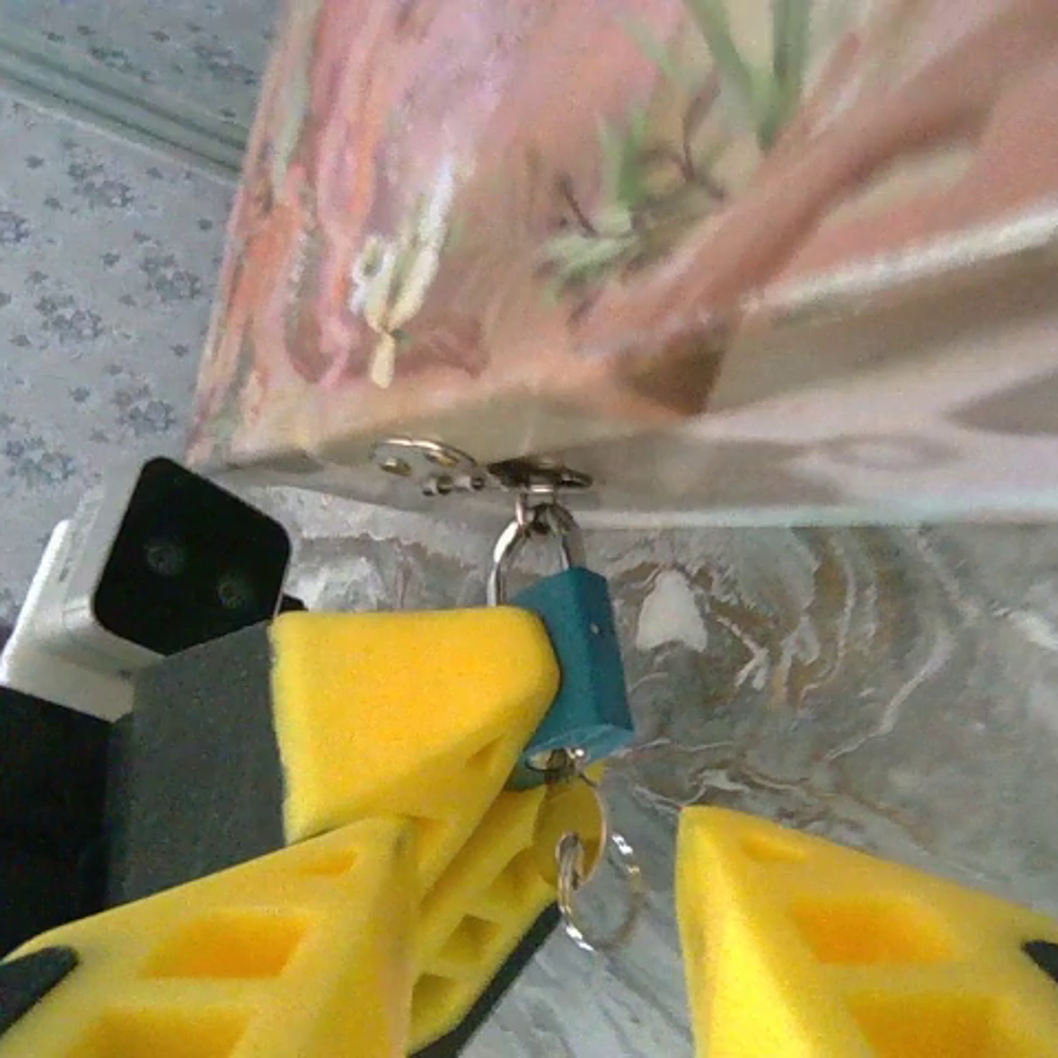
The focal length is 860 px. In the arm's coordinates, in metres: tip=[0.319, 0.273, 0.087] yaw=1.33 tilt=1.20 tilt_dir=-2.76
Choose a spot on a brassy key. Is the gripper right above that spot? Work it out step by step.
Brassy key: pixel (569, 834)
Spot straight below the gripper: (935, 862)
Gap right in the picture ≈ -0.028 m
Gap up in the picture ≈ 0.005 m
Picture right, in the arm's axes = (cos(yaw), sin(yaw)) = (cos(1.33), sin(1.33)) = (0.238, 0.971)
Picture up, in the arm's axes = (-sin(yaw), cos(yaw)) = (-0.971, 0.238)
Move = gap right * picture right + gap up * picture up = -0.028 * (0.238, 0.971) + 0.005 * (-0.971, 0.238) = (-0.012, -0.026) m
Goal = tip + move = (0.319, 0.273) + (-0.012, -0.026) = (0.307, 0.247) m
Length of the move = sqrt((-0.012)^2 + (-0.026)^2) = 0.029 m
Lined up (within 0.02 m)? 0.029 >= 0.02, so no
